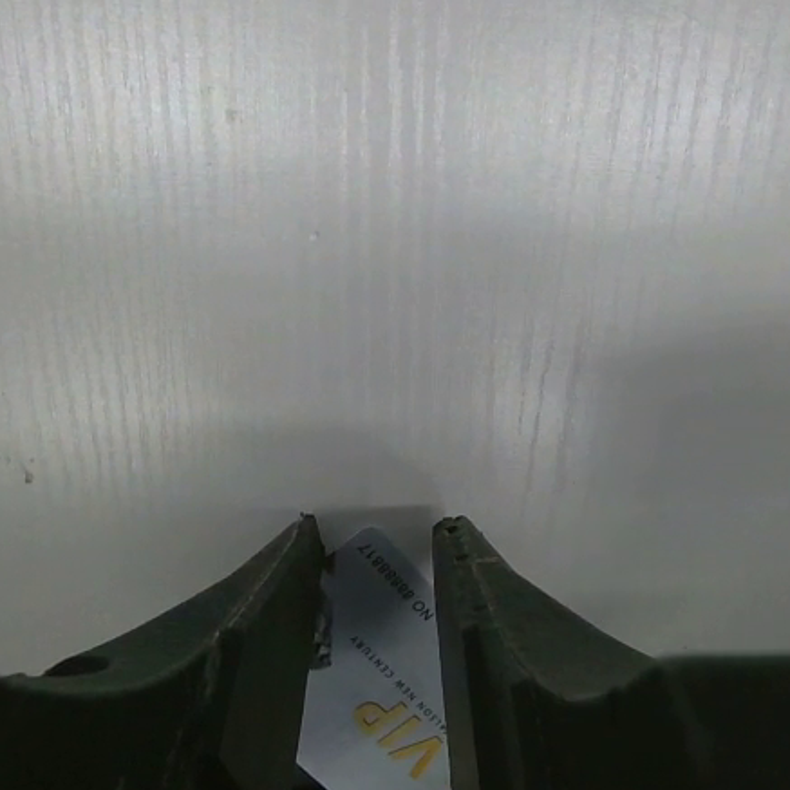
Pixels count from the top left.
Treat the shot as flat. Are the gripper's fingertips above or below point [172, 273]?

below

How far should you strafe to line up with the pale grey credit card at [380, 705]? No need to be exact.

right 1 millimeter

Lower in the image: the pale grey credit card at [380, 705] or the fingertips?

the pale grey credit card at [380, 705]

